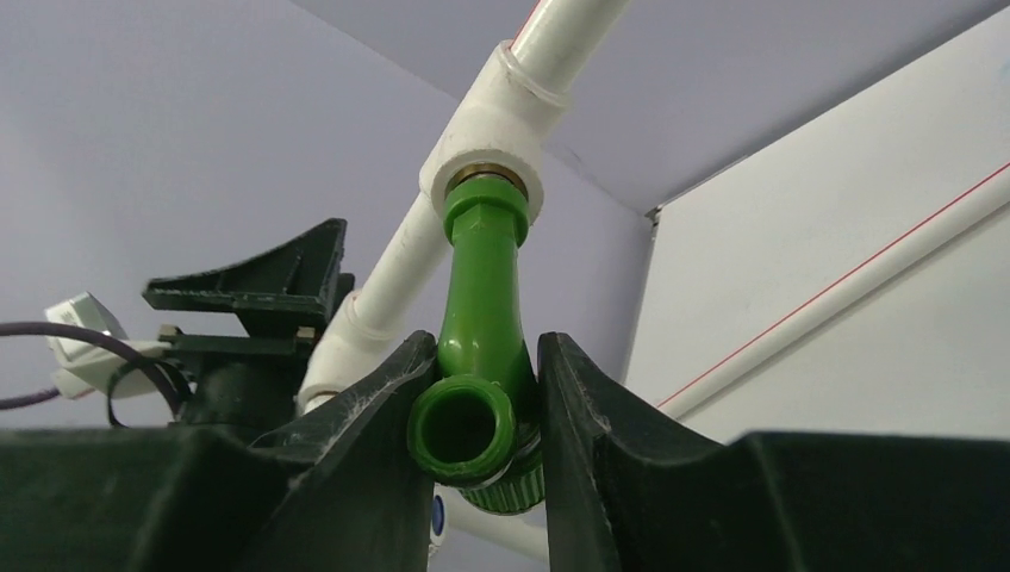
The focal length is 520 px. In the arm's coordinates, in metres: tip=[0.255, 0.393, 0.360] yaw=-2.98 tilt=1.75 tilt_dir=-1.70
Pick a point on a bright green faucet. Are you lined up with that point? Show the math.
Bright green faucet: pixel (474, 429)
Where the gripper would land if lowered straight down: below the image
Gap right in the image: about 0.006 m
Gap up in the image: about -0.042 m, after correcting for the viewing angle (in raw pixels, the point is above the landing spot)
Image right, in the arm's axes = (cos(yaw), sin(yaw)) = (cos(-2.98), sin(-2.98)) = (-0.987, -0.161)
Image up, in the arm's axes = (-sin(yaw), cos(yaw)) = (0.161, -0.987)
Move = gap right * image right + gap up * image up = 0.006 * (-0.987, -0.161) + (-0.042) * (0.161, -0.987) = (-0.013, 0.040) m
Target = tip + move = (0.255, 0.393) + (-0.013, 0.040) = (0.242, 0.433) m
Length of the move = sqrt((-0.013)^2 + 0.040^2) = 0.042 m
Lined up (within 0.02 m)? 0.042 >= 0.02, so no
